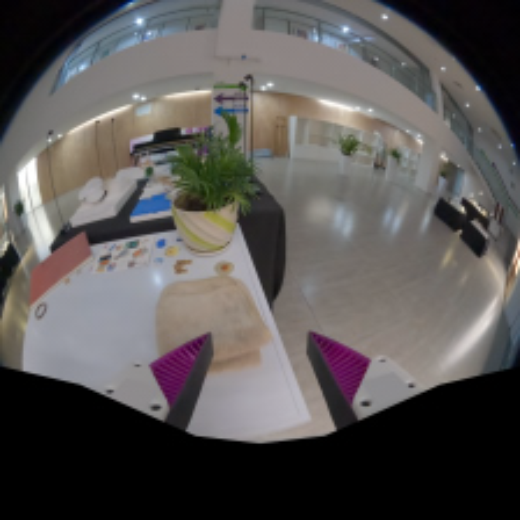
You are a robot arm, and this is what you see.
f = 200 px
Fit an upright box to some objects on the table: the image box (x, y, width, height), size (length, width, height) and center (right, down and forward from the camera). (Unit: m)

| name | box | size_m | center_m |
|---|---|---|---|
| beige cloth | [156, 276, 116, 95] | [0.198, 0.197, 0.059] | [-0.103, 0.114, 0.360] |

